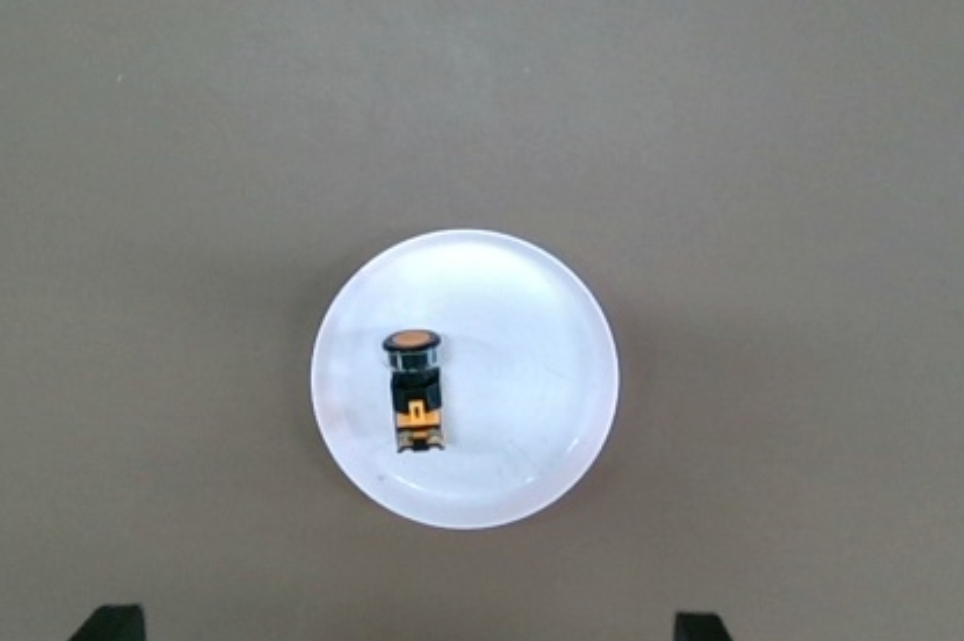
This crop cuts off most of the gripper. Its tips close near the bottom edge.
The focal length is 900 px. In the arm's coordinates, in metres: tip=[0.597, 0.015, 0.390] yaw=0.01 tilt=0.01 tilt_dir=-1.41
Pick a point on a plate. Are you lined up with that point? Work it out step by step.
Plate: at (530, 379)
Spot straight below the gripper: (451, 323)
Gap right in the picture: about 0.049 m
Gap up in the picture: about -0.035 m
Picture right, in the arm's axes = (cos(yaw), sin(yaw)) = (cos(0.01), sin(0.01)) = (1.000, 0.010)
Picture up, in the arm's axes = (-sin(yaw), cos(yaw)) = (-0.010, 1.000)
Move = gap right * picture right + gap up * picture up = 0.049 * (1.000, 0.010) + (-0.035) * (-0.010, 1.000) = (0.049, -0.035) m
Goal = tip + move = (0.597, 0.015) + (0.049, -0.035) = (0.646, -0.020) m
Length of the move = sqrt(0.049^2 + (-0.035)^2) = 0.060 m
Lined up (within 0.02 m)? 0.060 >= 0.02, so no
